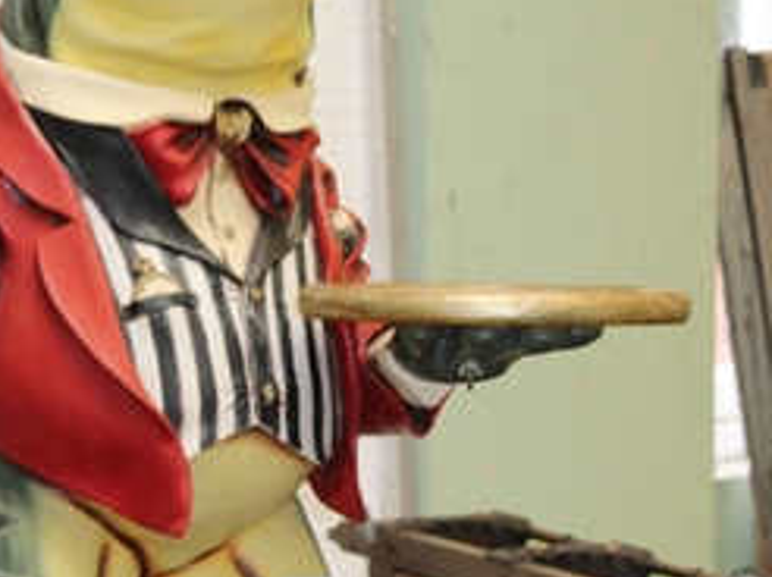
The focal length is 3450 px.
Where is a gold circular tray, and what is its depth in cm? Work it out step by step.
Position in the image: (494, 305)
Edges: (302, 302), (688, 308)
Apparent size = √((688 - 302)² + (308 - 302)²) = 386 px
Physical size ≈ 29.4 cm
Distance from the camera = focal length × physical size / apparent size = 3450 × 29.4 / 386 = 262.8 cm
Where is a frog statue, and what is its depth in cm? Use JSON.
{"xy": [133, 434], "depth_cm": 261.7}
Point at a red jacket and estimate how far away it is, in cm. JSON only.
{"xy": [23, 340], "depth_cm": 263.6}
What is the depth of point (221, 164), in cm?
272.7
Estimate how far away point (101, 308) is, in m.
2.63
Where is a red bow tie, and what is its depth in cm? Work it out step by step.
Position in the image: (236, 145)
Edges: (130, 139), (305, 164)
Apparent size = √((305 - 130)² + (164 - 139)²) = 177 px
Physical size ≈ 14.0 cm
Distance from the camera = focal length × physical size / apparent size = 3450 × 14.0 / 177 = 272.9 cm
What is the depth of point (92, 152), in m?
2.67
